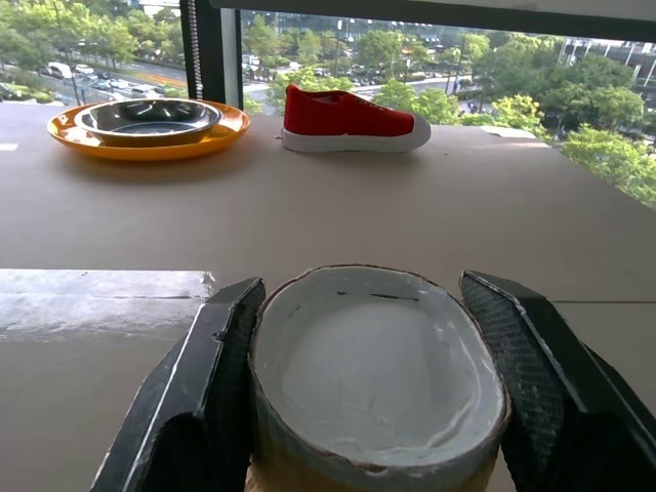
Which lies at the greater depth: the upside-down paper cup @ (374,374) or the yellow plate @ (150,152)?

the yellow plate

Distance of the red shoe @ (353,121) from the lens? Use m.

0.47 m

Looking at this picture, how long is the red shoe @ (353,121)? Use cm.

17 cm

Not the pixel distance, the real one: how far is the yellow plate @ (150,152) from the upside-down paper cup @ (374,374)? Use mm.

360 mm

